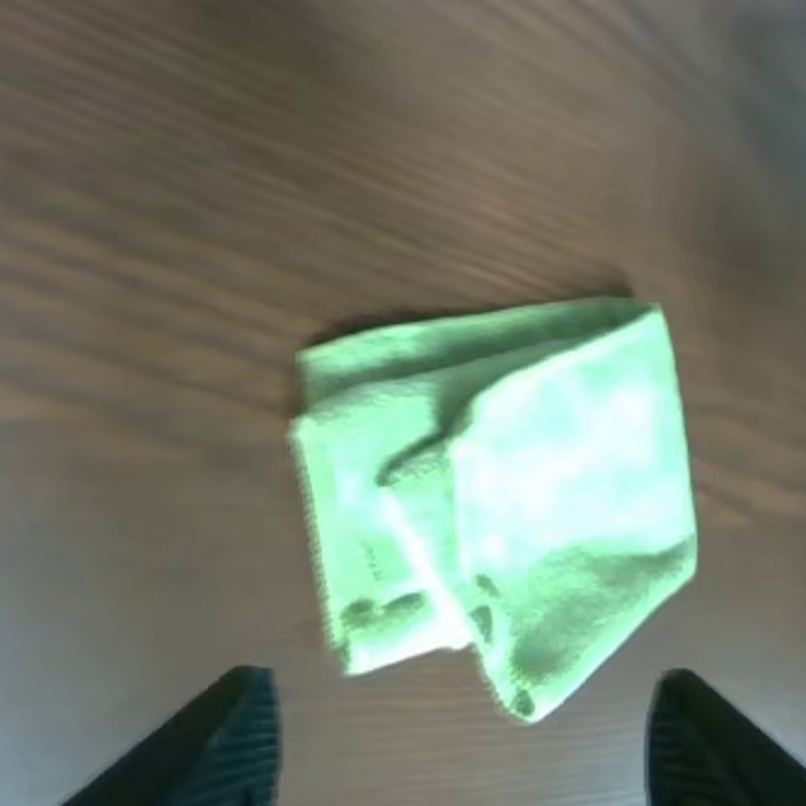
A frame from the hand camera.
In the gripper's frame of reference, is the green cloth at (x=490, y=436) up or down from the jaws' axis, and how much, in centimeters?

4.9 centimeters down

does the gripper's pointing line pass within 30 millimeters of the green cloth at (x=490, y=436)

No

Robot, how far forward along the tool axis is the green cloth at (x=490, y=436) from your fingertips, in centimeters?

17.0 centimeters

